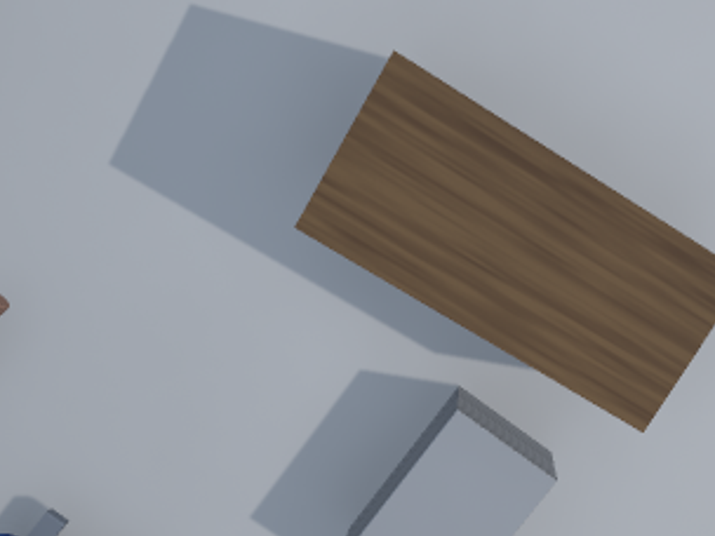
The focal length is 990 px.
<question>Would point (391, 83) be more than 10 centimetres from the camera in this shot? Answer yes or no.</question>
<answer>yes</answer>
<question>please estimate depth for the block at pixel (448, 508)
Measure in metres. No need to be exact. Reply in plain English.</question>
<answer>The block at pixel (448, 508) lies at roughly 0.27 metres from the camera.</answer>
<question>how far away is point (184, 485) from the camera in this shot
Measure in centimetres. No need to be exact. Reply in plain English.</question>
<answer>Measured from the camera, point (184, 485) is 31 centimetres away.</answer>
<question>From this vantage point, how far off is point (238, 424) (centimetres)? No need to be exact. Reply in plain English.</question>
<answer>Point (238, 424) lies at roughly 30 centimetres from the camera.</answer>
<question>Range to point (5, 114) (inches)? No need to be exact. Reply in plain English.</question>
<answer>The camera is separated from point (5, 114) by 12 inches.</answer>
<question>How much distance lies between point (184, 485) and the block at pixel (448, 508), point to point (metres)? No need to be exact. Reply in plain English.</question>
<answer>The direct distance between point (184, 485) and the block at pixel (448, 508) works out to 0.08 metres.</answer>
